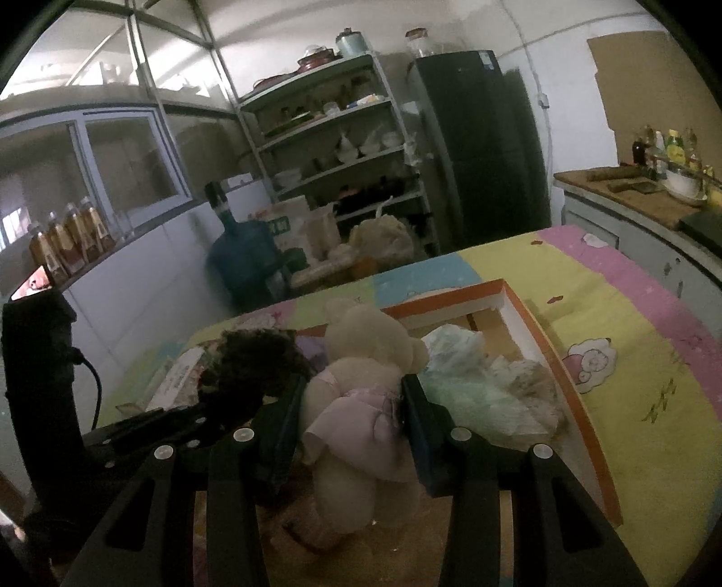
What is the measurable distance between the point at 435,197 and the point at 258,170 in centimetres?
125.3

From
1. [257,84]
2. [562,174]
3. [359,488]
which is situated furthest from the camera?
[257,84]

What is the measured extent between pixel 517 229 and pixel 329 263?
1437mm

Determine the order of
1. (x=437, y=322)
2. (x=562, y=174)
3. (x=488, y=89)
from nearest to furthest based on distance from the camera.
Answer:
(x=437, y=322), (x=562, y=174), (x=488, y=89)

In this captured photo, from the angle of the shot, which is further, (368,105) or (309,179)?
(309,179)

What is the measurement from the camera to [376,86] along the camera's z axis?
1549mm

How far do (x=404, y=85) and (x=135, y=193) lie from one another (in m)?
1.871

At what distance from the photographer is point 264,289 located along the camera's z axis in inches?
39.53

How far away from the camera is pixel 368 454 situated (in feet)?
0.287

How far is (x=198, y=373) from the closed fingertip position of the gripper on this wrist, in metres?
0.204

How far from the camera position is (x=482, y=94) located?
1.175 metres

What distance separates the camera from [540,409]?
12.8 cm

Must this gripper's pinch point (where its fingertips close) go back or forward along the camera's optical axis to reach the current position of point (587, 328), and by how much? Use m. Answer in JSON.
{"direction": "forward", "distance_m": 0.049}

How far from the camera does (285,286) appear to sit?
1.029 metres

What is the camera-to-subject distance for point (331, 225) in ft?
4.681

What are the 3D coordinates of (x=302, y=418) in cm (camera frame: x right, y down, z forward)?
(-2.0, 4.1, 9.7)

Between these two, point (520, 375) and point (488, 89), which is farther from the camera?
point (488, 89)

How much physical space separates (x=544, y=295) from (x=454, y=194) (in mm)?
1639

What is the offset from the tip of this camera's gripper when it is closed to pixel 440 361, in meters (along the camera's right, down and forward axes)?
(0.055, -0.002, 0.044)

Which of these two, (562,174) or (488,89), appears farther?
(488,89)

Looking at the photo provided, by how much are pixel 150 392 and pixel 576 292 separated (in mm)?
474

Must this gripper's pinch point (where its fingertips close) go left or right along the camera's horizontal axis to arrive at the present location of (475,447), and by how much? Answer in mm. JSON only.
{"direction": "right", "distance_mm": 34}

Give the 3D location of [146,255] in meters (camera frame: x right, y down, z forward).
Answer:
(-0.634, -0.160, 0.664)

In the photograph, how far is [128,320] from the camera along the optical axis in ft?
1.824

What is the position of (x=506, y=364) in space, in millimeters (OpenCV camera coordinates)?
(97, 36, 156)

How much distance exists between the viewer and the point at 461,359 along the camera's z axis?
0.162 metres

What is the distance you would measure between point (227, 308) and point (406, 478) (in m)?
1.074
